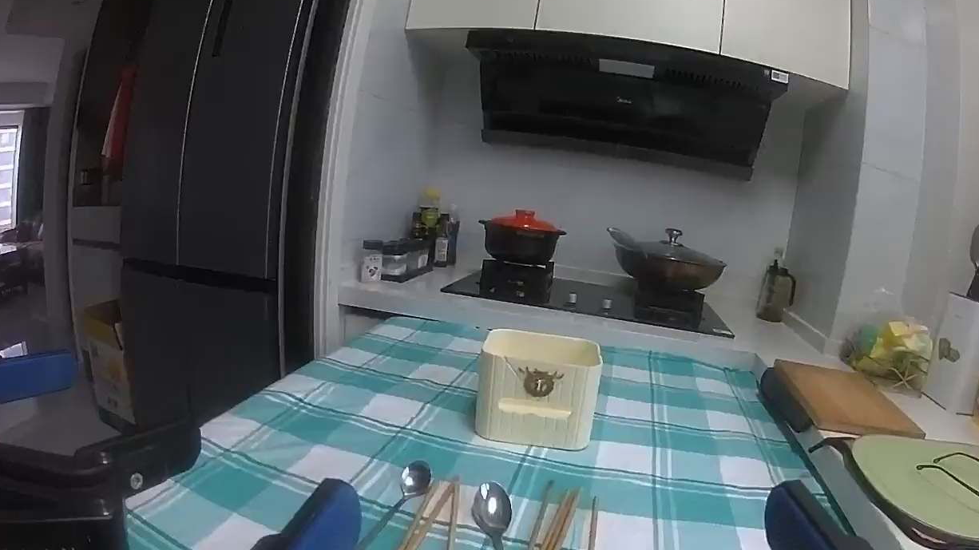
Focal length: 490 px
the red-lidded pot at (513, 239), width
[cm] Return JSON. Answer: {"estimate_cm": 19.9}
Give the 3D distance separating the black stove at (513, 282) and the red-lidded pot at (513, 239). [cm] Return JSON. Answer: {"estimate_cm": 11.8}
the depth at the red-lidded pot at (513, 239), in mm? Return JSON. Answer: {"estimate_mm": 1297}
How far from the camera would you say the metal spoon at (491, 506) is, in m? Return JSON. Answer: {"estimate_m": 0.475}
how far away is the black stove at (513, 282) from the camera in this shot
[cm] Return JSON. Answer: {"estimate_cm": 132.9}
